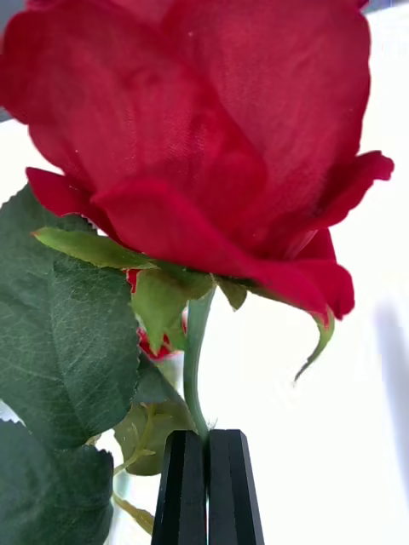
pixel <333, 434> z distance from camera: 28.6 cm.
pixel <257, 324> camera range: 30.8 cm.
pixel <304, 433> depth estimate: 29.0 cm.
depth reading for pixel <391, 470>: 27.5 cm.
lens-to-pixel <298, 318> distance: 30.2 cm.
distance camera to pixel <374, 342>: 28.9 cm.
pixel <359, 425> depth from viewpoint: 28.3 cm.
